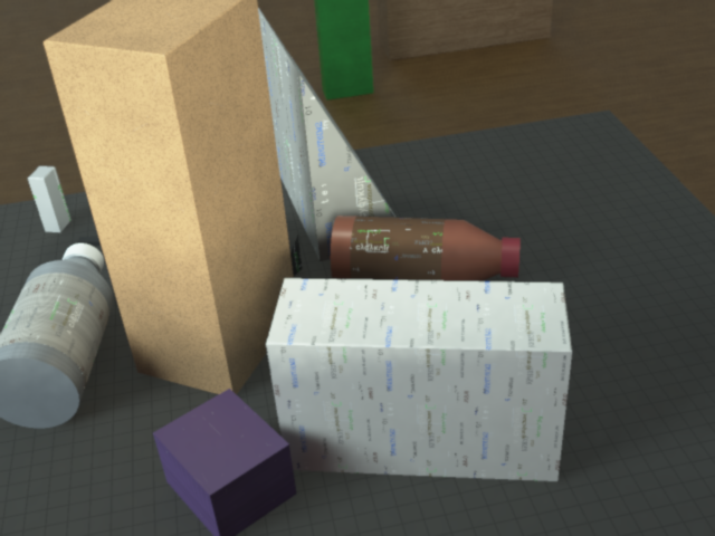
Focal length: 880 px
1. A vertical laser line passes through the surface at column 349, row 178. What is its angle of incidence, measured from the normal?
90 deg
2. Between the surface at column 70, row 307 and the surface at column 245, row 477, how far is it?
19cm
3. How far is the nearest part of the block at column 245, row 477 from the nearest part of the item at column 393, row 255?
15cm
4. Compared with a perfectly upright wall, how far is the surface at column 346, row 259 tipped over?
22 deg
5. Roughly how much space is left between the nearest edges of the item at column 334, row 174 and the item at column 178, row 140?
6cm
